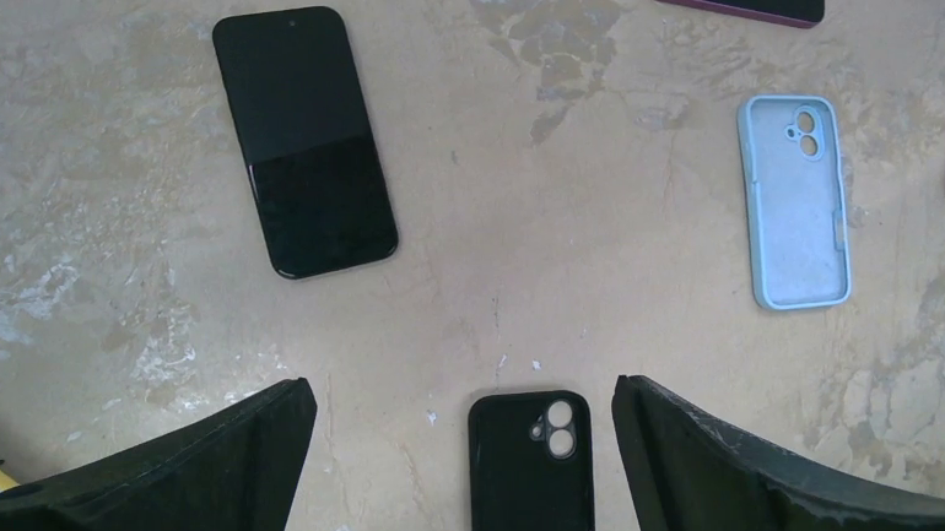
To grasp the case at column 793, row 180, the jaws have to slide right.
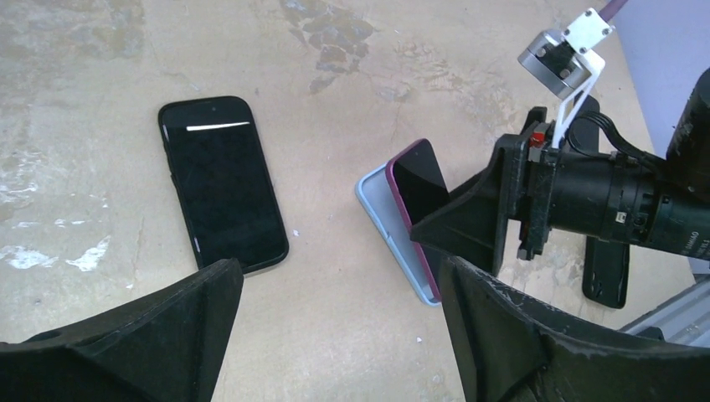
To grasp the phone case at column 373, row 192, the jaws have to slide right.
